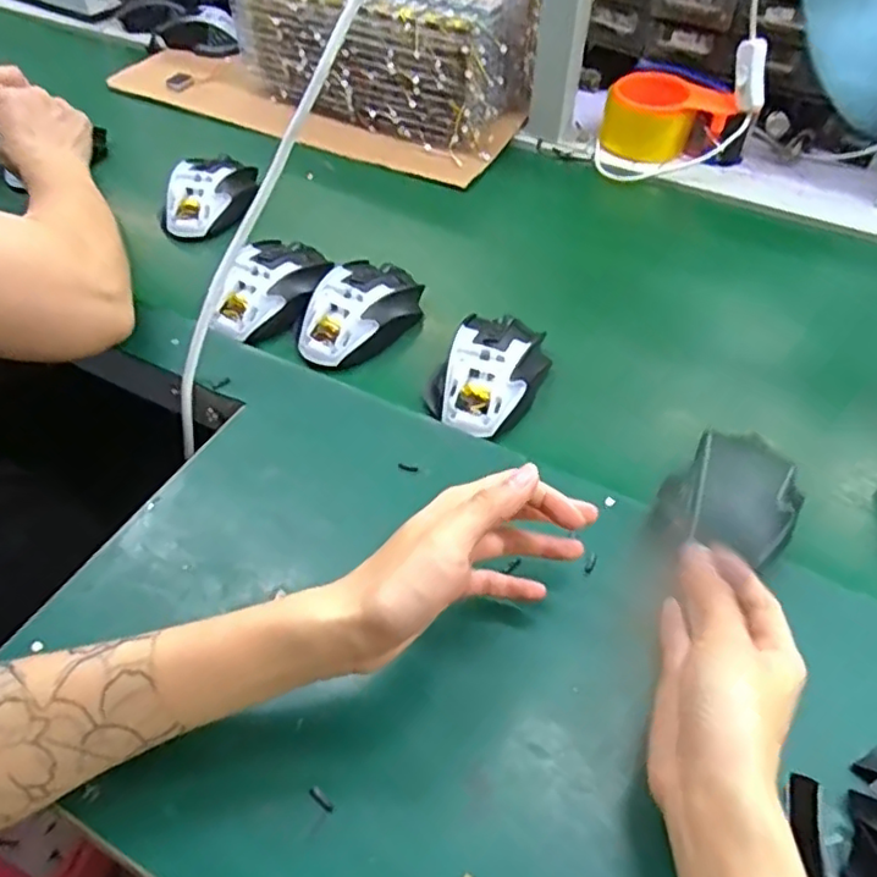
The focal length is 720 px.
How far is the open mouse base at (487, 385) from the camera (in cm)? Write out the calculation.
Edges: (519, 319), (462, 431)
Physical size: about 8.9 cm
Apparent size = sqrt((519 - 462)^2 + (431 - 319)^2) = 126 px
Depth = focal length * physical size / apparent size = 720 * 8.9 / 126 = 50.9 cm
